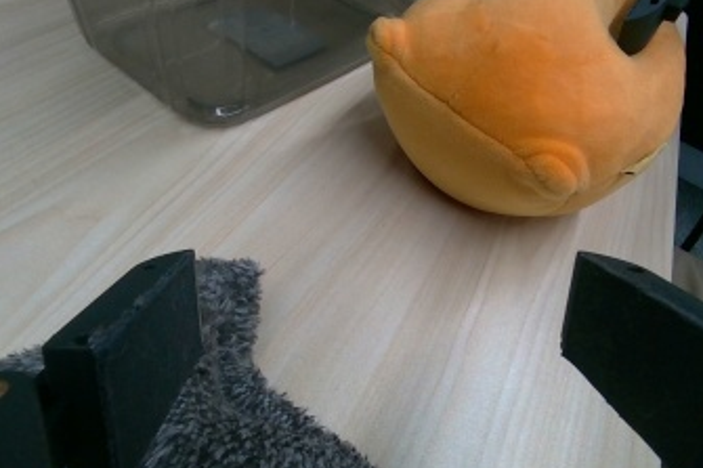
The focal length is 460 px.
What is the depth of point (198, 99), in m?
0.23
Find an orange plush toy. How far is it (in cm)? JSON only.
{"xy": [515, 108], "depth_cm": 17.0}
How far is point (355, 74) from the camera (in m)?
0.29
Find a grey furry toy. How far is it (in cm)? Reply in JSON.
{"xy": [244, 441], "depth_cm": 11.2}
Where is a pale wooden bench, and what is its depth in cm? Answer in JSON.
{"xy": [24, 171], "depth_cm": 20.3}
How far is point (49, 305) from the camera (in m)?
0.17
